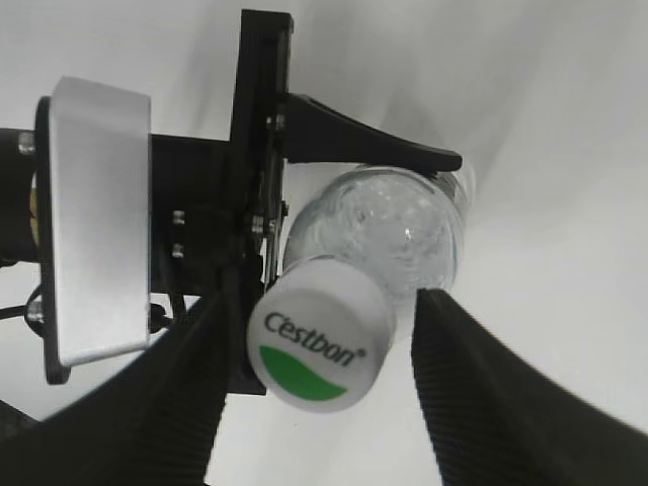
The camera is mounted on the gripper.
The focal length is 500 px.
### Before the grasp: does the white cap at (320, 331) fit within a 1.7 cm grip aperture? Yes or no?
no

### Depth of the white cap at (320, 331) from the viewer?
116 mm from the camera.

